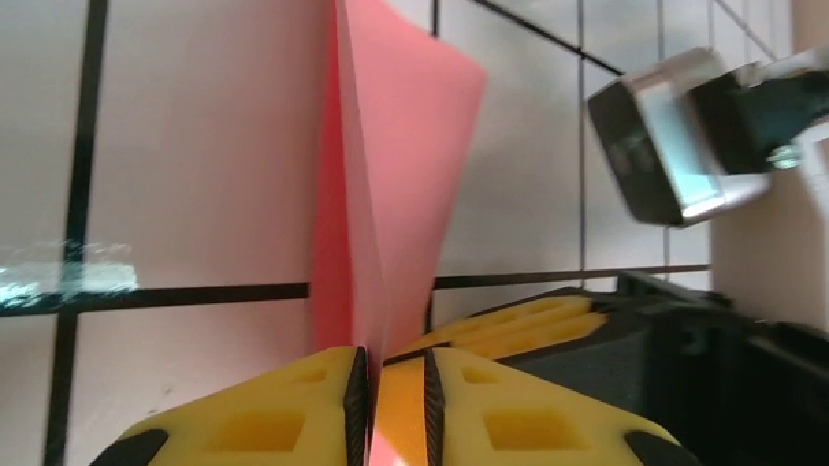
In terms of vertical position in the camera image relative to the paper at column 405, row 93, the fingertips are further down.
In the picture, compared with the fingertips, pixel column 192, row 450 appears lower.
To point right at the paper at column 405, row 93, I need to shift 0.3 centimetres to the right and 2.1 centimetres up.
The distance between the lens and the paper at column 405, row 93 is 16.5 centimetres.
